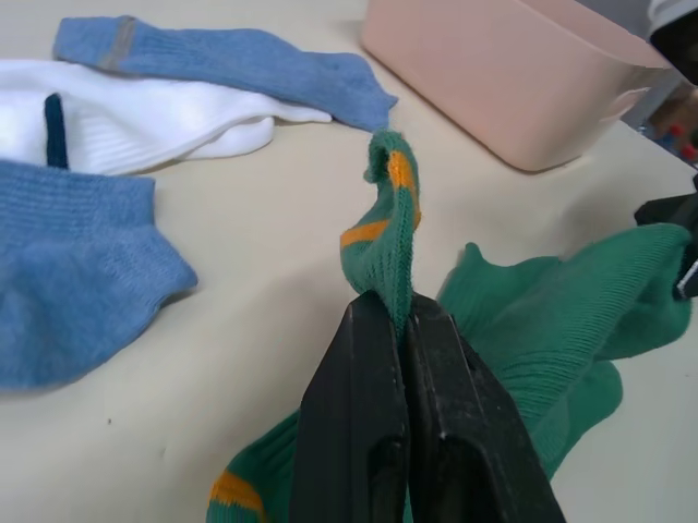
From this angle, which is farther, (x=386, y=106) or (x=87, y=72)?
(x=386, y=106)

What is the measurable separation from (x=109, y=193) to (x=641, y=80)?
0.353m

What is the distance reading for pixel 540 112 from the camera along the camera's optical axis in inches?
12.14

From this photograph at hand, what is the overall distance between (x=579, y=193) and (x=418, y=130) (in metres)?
0.145

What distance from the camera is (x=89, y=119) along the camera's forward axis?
190 millimetres

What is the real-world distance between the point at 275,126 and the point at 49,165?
12.6 cm

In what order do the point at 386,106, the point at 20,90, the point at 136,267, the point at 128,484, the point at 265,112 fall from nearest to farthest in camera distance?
the point at 128,484, the point at 136,267, the point at 20,90, the point at 265,112, the point at 386,106

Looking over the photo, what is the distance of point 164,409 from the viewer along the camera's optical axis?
0.131 m

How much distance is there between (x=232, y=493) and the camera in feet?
0.377

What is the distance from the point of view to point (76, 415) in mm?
121

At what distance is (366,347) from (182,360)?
9.7 cm

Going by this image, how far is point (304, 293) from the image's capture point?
0.180 metres

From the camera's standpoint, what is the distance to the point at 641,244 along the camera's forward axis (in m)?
0.137

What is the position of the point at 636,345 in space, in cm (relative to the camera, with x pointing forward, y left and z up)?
(15.6, -10.5, -3.0)

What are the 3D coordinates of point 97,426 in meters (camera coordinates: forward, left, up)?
(0.121, 0.071, -0.047)

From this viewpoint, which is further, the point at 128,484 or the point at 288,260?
the point at 288,260

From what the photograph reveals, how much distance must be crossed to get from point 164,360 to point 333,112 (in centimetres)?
20.6

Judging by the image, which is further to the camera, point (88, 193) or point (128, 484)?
point (88, 193)

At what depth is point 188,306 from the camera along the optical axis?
15.8 cm

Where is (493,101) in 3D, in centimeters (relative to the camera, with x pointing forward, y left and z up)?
(32.7, -11.0, 12.3)

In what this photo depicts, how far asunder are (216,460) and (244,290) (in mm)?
65

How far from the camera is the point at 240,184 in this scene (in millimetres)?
215

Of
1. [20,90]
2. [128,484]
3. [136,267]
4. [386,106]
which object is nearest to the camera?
[128,484]
